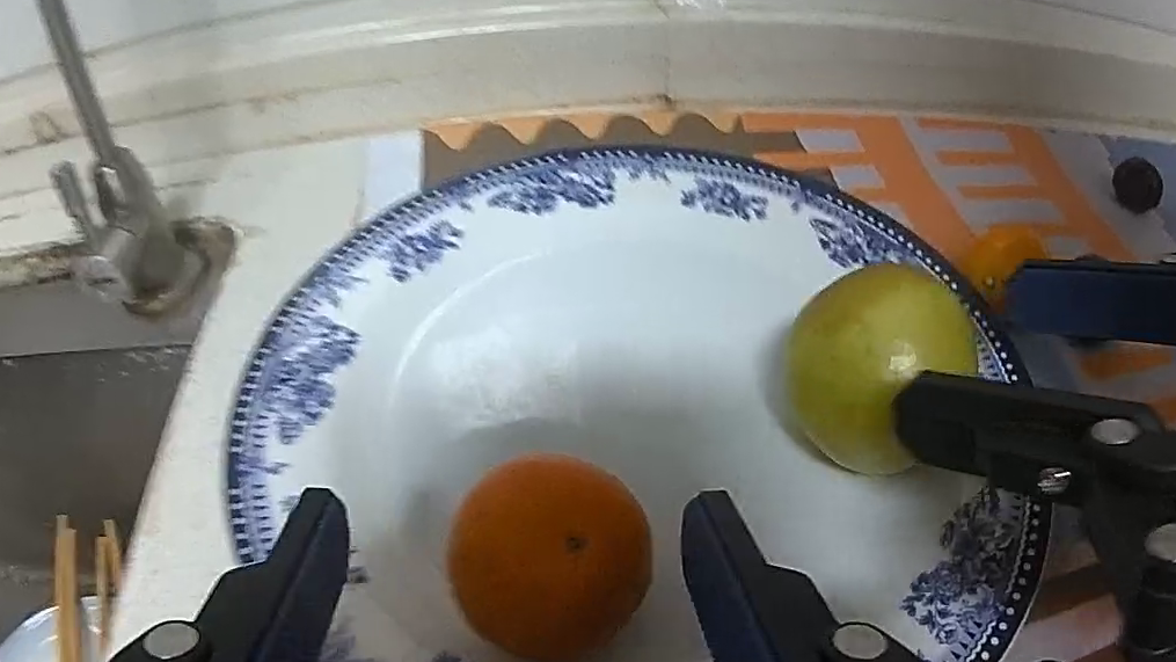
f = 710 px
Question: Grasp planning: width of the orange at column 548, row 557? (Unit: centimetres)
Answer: 3.9 cm

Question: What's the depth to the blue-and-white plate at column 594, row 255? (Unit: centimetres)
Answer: 22.8 cm

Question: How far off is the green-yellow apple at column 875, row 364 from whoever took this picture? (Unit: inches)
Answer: 5.5 in

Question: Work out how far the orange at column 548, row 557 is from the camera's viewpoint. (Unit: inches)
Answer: 4.8 in

